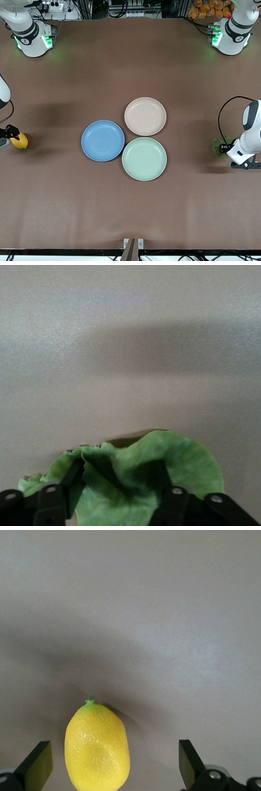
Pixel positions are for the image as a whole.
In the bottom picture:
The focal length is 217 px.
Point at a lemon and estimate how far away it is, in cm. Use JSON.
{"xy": [96, 750], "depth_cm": 18.2}
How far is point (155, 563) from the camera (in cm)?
21.8
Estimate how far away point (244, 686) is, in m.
0.224
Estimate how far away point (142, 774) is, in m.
0.233
